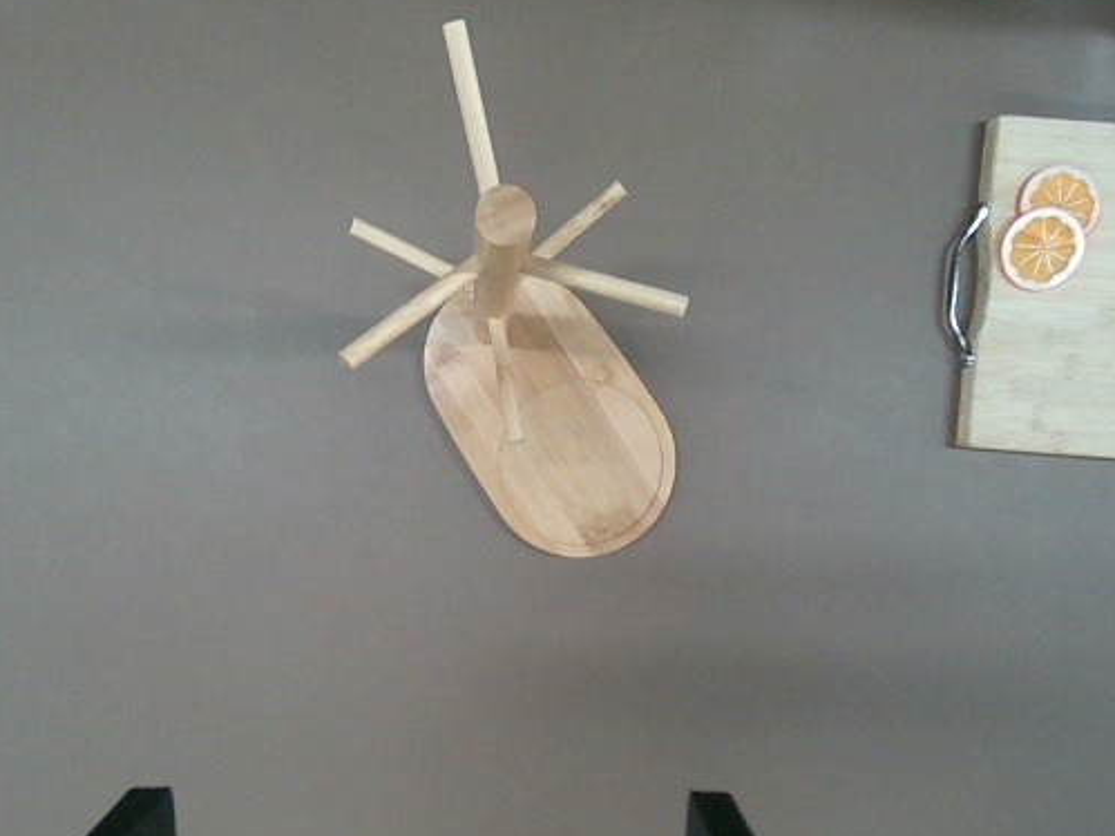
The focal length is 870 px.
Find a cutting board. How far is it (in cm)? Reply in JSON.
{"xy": [1062, 381], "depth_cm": 62.7}
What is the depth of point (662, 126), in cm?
62.7
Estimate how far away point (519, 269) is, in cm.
39.2
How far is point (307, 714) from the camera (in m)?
0.643
